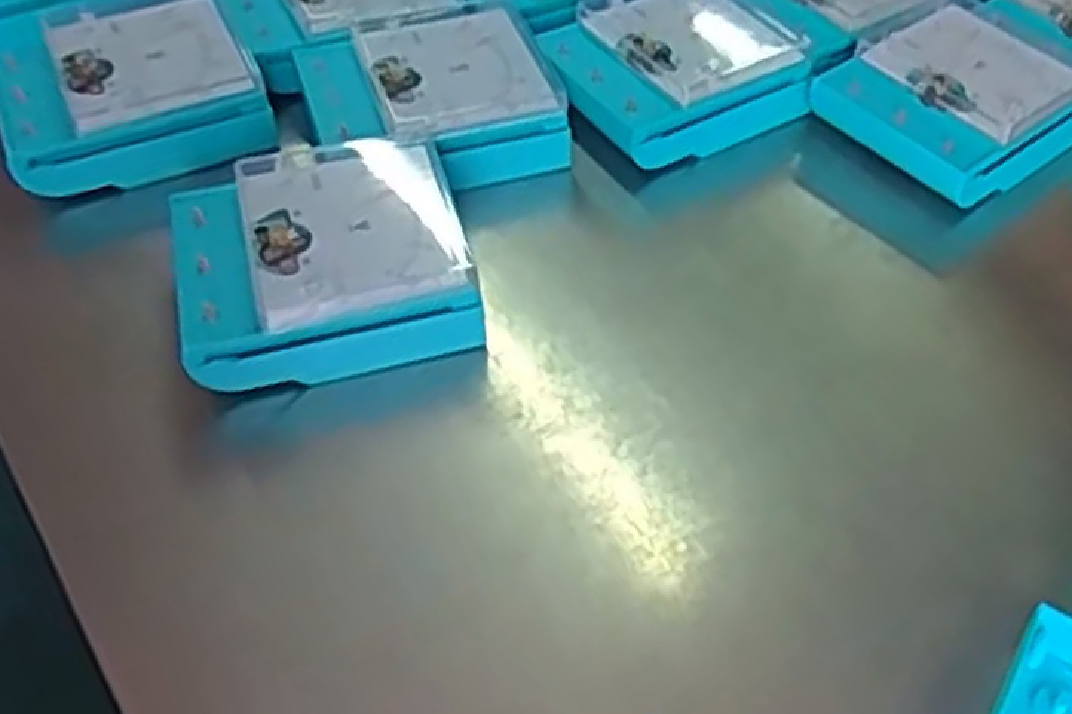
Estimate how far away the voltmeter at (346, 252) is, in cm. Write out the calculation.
Endpoints: (171, 261), (474, 263)
Actual size ≈ 12.9 cm
Size in the image = √((474 − 171)² + (263 − 261)²) = 303 px
Focal length ≈ 1150 px
Depth = focal length × actual size / size in the image = 1150 × 12.9 / 303 = 49.0 cm
